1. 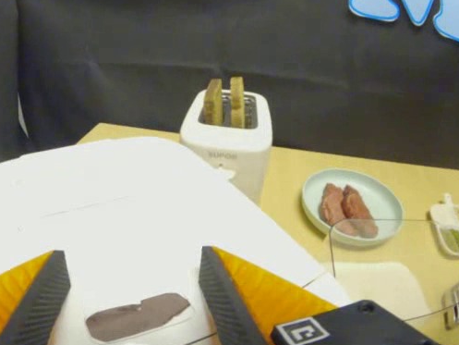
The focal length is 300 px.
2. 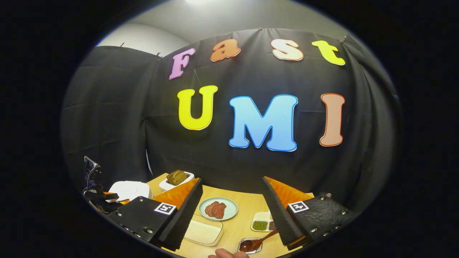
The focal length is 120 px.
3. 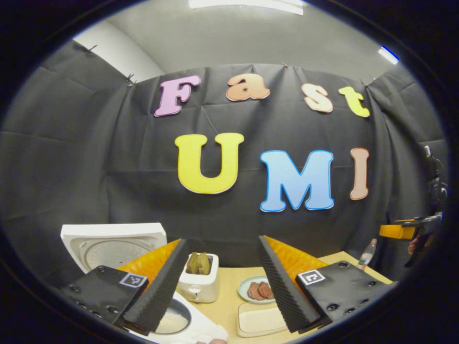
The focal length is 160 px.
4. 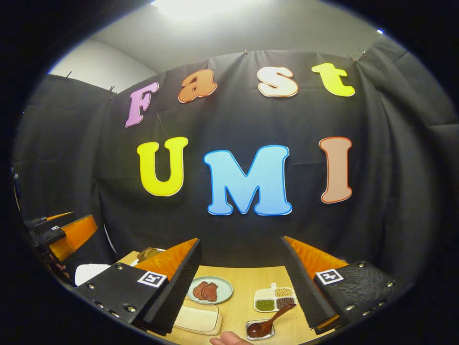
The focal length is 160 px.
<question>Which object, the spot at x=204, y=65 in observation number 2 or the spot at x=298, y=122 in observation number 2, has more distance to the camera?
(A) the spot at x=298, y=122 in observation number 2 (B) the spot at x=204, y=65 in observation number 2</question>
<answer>B</answer>
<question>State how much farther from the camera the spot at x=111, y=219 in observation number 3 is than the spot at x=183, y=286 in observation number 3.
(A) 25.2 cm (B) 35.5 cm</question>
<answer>B</answer>
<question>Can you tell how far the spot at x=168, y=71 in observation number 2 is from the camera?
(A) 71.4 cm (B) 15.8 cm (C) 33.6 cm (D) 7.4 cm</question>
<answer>A</answer>
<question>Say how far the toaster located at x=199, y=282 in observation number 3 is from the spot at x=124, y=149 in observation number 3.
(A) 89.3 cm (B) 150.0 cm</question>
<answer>A</answer>
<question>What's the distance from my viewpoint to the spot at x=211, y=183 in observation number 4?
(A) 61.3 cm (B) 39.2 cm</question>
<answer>A</answer>
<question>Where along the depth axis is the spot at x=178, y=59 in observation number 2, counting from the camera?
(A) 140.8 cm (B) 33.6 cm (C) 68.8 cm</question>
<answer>C</answer>
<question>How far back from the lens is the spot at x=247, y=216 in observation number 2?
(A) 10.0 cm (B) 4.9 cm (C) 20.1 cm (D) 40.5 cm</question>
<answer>D</answer>
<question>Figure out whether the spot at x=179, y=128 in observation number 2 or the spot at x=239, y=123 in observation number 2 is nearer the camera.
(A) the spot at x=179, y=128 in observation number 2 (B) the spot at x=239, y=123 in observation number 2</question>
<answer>B</answer>
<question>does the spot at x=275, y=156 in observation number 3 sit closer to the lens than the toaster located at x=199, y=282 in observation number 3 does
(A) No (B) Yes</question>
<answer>A</answer>
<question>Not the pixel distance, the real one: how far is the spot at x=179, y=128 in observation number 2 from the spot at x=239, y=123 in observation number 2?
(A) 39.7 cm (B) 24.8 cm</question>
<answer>A</answer>
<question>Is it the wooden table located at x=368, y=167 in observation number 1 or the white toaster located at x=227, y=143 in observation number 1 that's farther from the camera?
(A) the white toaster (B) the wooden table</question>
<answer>B</answer>
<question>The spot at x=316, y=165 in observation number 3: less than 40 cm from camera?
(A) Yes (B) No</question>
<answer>B</answer>
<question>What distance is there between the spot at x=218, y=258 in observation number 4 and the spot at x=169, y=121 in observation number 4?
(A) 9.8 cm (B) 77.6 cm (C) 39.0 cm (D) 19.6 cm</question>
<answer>B</answer>
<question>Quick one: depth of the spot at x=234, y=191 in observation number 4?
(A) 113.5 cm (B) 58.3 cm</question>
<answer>B</answer>
